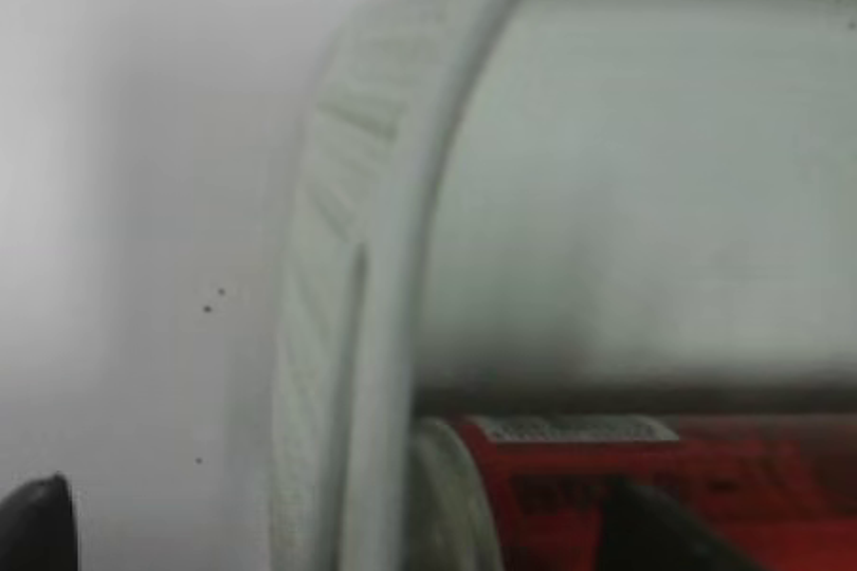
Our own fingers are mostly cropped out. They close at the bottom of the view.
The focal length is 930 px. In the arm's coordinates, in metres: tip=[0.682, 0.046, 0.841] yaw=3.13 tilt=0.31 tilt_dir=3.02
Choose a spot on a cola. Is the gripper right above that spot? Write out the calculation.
Cola: at (564, 503)
Where the gripper would land: (237, 367)
Gap right in the image ≈ 0.032 m
Gap up in the image ≈ 0.002 m
Image right, in the arm's axes = (cos(yaw), sin(yaw)) = (cos(3.13), sin(3.13)) = (-1.000, 0.012)
Image up, in the arm's axes = (-sin(yaw), cos(yaw)) = (-0.012, -1.000)
Move = gap right · image right + gap up · image up = 0.032 · (-1.000, 0.012) + 0.002 · (-0.012, -1.000) = (-0.032, -0.002) m
New position = tip + move = (0.682, 0.046) + (-0.032, -0.002) = (0.650, 0.044) m
Distance to move = √((-0.032)² + (-0.002)²) = 0.032 m
Lined up (within 0.02 m)? 0.032 ≥ 0.02, so no
